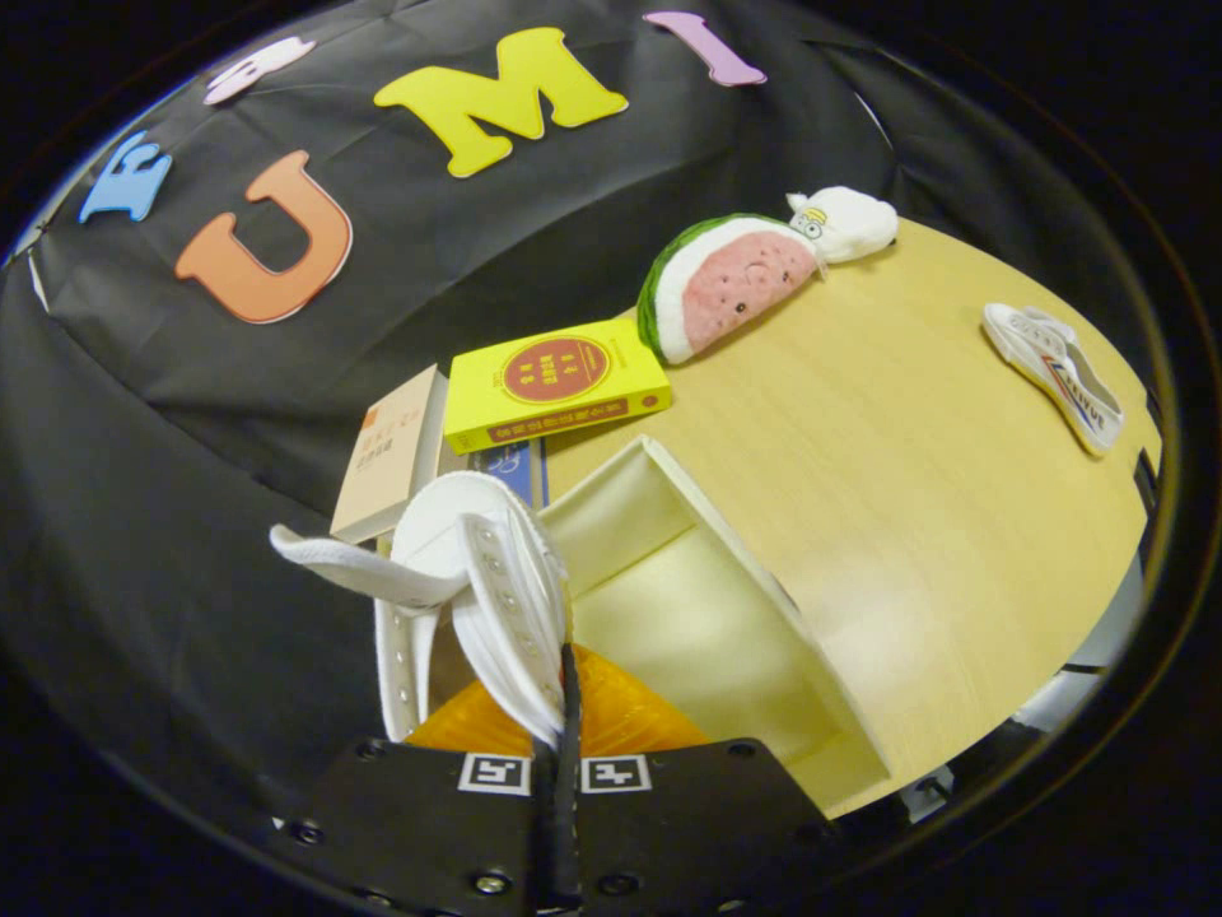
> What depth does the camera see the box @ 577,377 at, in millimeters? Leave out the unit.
478
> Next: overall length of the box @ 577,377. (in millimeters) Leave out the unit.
266
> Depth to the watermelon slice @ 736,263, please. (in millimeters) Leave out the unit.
407
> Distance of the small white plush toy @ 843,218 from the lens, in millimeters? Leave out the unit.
377
